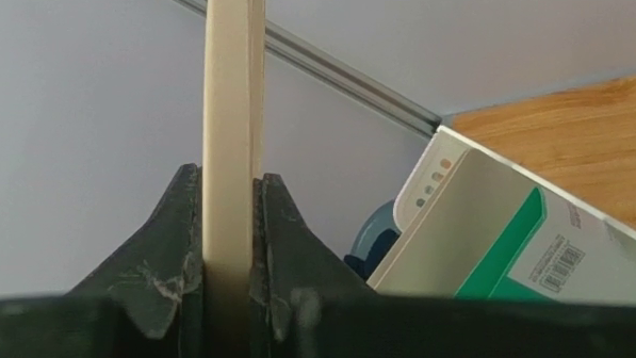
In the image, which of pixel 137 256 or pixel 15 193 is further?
pixel 15 193

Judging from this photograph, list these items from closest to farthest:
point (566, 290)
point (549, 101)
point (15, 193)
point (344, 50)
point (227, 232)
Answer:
point (227, 232)
point (566, 290)
point (15, 193)
point (549, 101)
point (344, 50)

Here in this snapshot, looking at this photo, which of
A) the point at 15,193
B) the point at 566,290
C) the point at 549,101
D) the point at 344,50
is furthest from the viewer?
the point at 344,50

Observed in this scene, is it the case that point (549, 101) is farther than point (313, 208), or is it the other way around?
point (313, 208)

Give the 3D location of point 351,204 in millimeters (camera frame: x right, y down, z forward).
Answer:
(45, 35, 1038)

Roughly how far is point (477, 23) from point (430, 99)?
0.826ft

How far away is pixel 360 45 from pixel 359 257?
287 millimetres

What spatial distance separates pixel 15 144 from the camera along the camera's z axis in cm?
81.6

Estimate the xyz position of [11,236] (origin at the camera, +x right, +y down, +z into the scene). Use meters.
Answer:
(-0.373, 0.070, 0.808)

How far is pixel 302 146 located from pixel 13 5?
1.455 feet

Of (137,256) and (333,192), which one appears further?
(333,192)

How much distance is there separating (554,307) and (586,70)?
0.845 metres

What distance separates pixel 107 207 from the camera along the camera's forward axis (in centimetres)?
86.5

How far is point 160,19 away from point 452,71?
40.2cm

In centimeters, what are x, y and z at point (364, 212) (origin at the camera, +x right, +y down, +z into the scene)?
(6.6, 4.8, 104.9)

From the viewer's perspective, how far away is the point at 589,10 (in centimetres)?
70.6

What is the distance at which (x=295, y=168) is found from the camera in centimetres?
100.1

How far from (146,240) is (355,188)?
94.5 centimetres

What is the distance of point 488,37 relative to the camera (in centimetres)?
82.1

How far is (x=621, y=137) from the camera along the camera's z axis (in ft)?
2.512

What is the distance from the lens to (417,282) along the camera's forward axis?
47.4cm

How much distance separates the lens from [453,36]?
2.760 ft

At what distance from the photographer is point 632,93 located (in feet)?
2.543
